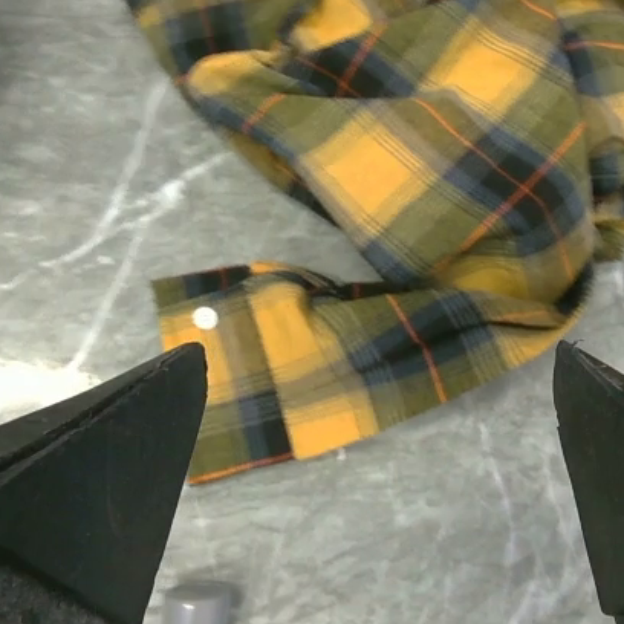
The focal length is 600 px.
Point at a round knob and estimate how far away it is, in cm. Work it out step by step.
Location: (196, 607)
Endpoints: (162, 617), (228, 617)
Span in the image = 228 - 162 = 66 px
Physical span ≈ 3.3 cm
Depth = focal length * physical span / span in the image = 600 * 3.3 / 66 = 30.0 cm
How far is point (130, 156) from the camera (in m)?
0.36
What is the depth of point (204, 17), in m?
0.37
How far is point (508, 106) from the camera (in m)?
0.35
